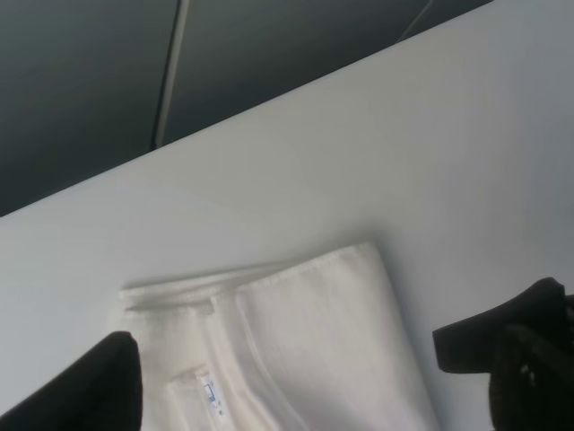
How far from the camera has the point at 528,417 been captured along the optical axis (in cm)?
9.6

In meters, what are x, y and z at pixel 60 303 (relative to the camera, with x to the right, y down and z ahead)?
(-0.157, 0.063, 0.383)

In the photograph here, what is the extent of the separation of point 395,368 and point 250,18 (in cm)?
33.0

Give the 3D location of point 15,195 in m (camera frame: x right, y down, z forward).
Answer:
(-0.319, -0.021, 0.650)

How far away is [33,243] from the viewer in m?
0.389

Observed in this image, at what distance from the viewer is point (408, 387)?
399 mm

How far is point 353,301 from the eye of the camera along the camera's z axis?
1.327 ft

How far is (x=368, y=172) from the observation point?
1.505 feet

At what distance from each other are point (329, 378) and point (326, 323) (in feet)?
0.124

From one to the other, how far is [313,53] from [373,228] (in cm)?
26.6

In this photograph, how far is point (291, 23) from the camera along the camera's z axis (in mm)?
544

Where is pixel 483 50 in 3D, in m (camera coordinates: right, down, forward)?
(0.181, -0.148, 0.505)

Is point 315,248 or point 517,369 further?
point 315,248

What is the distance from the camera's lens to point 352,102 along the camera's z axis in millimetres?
470

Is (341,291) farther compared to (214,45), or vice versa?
(214,45)

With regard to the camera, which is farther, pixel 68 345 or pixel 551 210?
pixel 551 210

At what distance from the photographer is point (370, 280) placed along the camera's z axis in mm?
412

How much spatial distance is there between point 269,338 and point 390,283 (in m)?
0.108

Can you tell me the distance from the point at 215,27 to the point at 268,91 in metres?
0.181

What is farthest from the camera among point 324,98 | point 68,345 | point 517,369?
point 324,98

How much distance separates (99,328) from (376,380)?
0.656 feet

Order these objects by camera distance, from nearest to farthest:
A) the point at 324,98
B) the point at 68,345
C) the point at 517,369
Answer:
the point at 517,369 < the point at 68,345 < the point at 324,98

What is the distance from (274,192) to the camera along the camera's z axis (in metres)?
0.444
